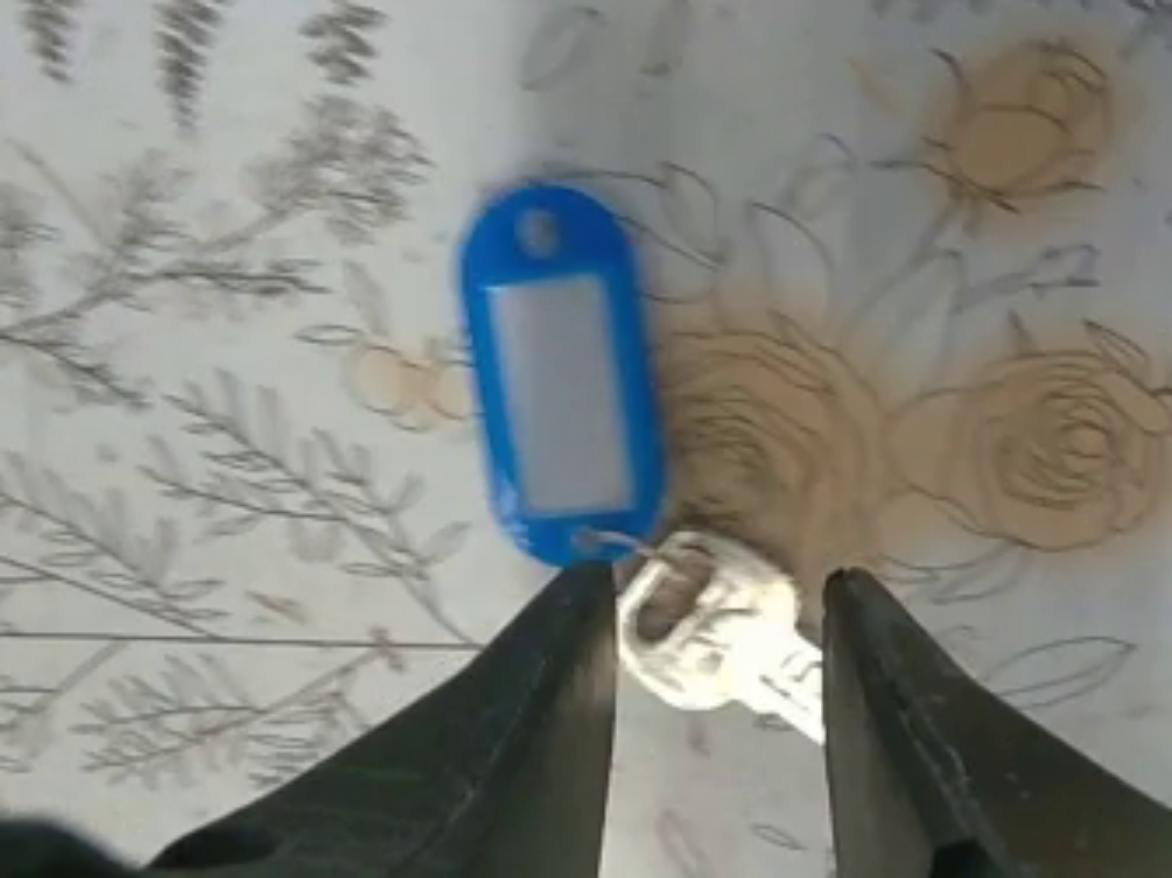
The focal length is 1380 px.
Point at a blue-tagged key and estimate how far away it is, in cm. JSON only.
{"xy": [551, 288], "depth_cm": 17.0}
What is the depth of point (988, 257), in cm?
16.3
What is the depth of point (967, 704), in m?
0.103
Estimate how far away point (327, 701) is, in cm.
19.6
